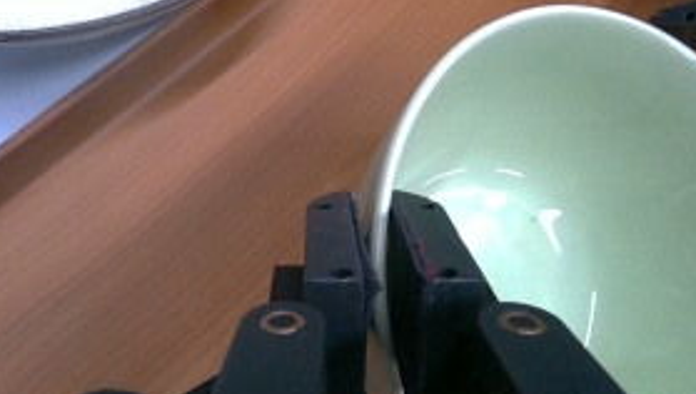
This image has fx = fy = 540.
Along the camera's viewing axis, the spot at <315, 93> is 21.1 cm out.
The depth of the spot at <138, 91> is 17.9 cm.
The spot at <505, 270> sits 19.4 cm from the camera.
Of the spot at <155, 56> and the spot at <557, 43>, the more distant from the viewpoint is the spot at <155, 56>.
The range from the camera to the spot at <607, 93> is 17.5 cm.
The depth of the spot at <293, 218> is 19.4 cm.
